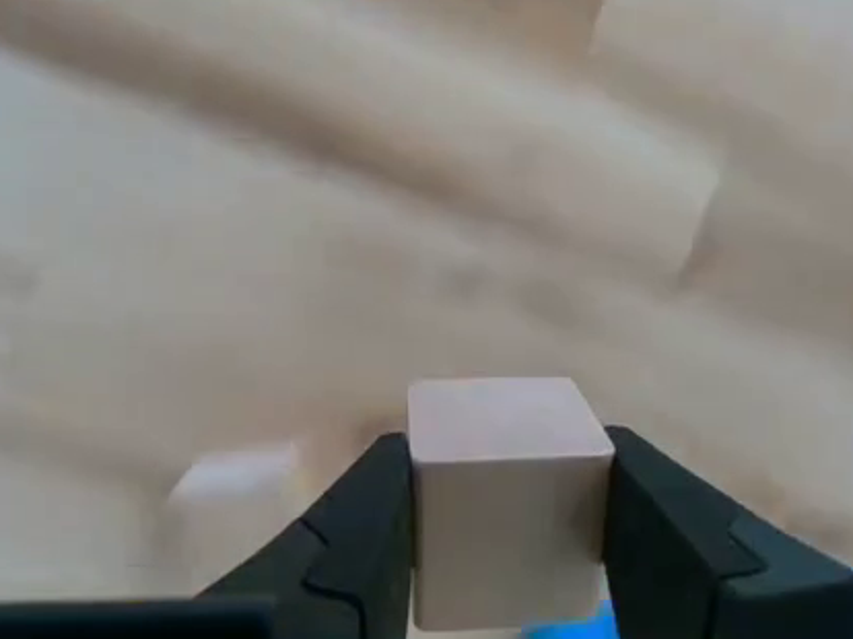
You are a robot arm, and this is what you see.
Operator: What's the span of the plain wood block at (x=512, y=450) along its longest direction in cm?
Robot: It's about 3.9cm long.
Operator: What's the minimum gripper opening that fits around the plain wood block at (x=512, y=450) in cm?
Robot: I'd estimate 2.6cm.
